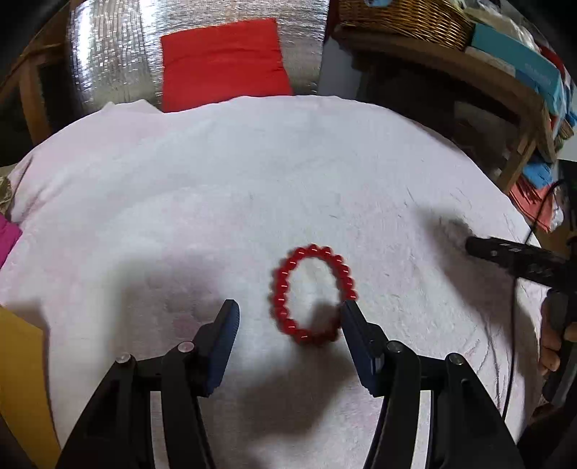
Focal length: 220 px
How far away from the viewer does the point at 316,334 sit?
About 4.9 inches
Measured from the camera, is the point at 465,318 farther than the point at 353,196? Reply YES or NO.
NO
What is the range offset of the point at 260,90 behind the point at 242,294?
About 15.2 inches
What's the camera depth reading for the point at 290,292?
About 5.5 inches
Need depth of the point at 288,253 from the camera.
About 6.2 inches
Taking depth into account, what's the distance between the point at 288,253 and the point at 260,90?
About 23.4 inches
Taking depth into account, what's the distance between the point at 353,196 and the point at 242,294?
About 5.5 inches
